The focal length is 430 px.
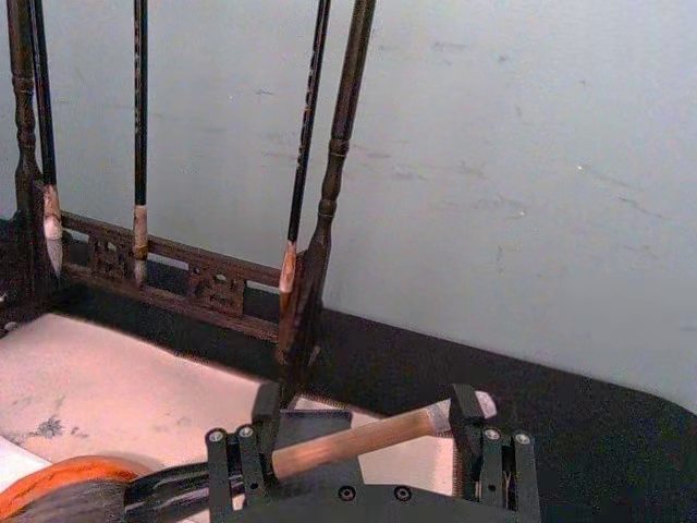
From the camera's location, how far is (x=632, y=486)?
0.320 meters

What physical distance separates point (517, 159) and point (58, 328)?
0.445 m

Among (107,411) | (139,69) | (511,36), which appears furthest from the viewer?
(511,36)

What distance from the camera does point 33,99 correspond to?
0.339m

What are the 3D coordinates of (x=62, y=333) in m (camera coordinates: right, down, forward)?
(-0.248, 0.063, 0.372)

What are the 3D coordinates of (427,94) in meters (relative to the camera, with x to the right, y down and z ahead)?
(0.076, -0.157, 0.401)

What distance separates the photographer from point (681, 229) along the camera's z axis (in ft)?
1.268

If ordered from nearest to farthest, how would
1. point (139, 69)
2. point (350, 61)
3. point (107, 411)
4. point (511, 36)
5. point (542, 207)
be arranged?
point (350, 61)
point (139, 69)
point (107, 411)
point (511, 36)
point (542, 207)

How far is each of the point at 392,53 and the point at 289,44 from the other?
0.103 meters

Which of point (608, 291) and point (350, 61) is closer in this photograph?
point (350, 61)

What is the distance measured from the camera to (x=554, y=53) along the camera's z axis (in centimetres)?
36.5

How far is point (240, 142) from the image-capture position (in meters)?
0.463

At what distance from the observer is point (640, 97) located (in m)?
0.360

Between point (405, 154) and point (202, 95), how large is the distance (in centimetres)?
22.7

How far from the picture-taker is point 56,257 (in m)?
0.350

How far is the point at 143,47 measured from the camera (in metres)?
0.274

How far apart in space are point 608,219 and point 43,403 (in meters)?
0.492

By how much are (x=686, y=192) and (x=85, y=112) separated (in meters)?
0.629

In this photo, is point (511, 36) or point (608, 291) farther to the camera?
point (608, 291)

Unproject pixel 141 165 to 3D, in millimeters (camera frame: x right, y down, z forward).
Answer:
(-146, -69, 302)

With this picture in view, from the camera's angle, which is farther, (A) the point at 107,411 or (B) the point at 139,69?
(A) the point at 107,411

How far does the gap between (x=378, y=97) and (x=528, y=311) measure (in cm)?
26.7

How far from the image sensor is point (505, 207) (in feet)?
1.372
